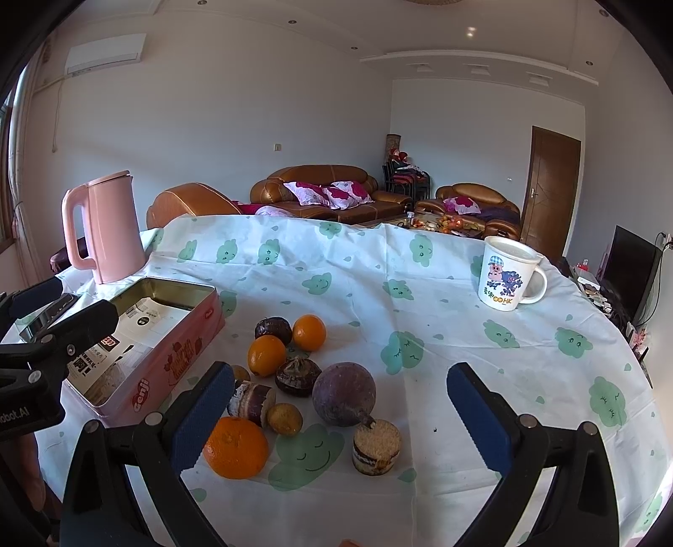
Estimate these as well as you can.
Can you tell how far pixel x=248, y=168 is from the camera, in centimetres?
The camera is 250.5 centimetres from pixel x=248, y=168.
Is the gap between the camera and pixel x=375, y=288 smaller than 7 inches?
Nope
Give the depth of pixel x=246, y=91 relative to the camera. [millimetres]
Close to 2052 millimetres.
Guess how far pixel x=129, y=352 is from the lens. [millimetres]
222 millimetres, roughly.
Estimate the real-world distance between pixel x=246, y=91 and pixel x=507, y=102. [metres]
Somewhere around 3.822 metres.
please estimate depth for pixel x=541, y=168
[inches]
Depth: 108.6 inches.
